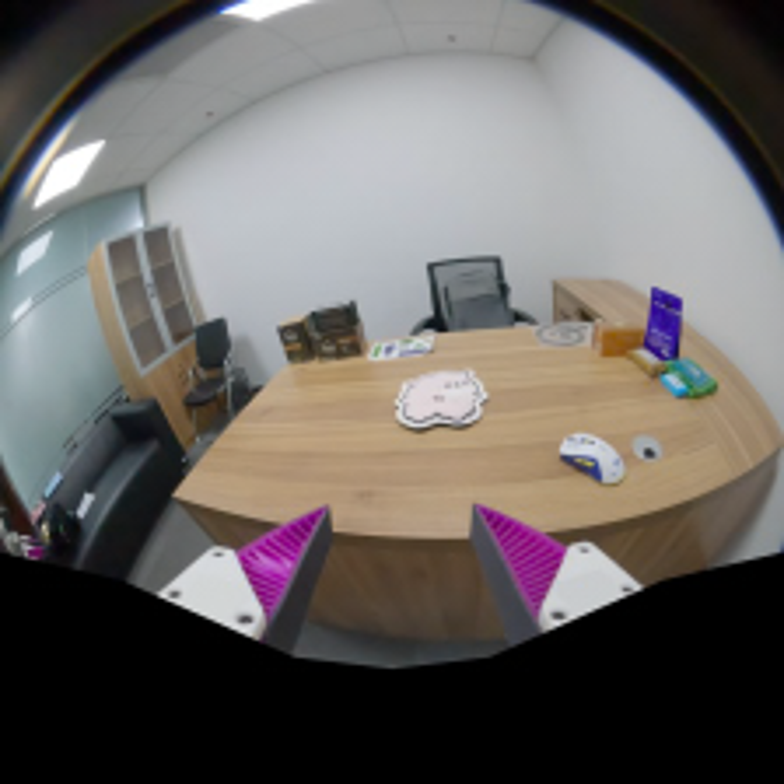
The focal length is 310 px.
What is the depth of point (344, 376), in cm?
86.0
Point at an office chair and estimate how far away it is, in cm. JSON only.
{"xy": [470, 295], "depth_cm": 145.6}
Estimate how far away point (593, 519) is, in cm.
31.8
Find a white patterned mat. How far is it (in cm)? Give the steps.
Location: (446, 400)
Endpoints: (397, 400), (484, 400)
Size in pixels = 484 - 397 = 87 px
Real size: about 18.9 cm
Depth = focal length * real size / size in pixels = 310 * 18.9 / 87 = 67.3 cm
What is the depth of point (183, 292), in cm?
207.8
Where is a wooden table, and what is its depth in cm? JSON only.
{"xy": [351, 463], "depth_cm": 53.4}
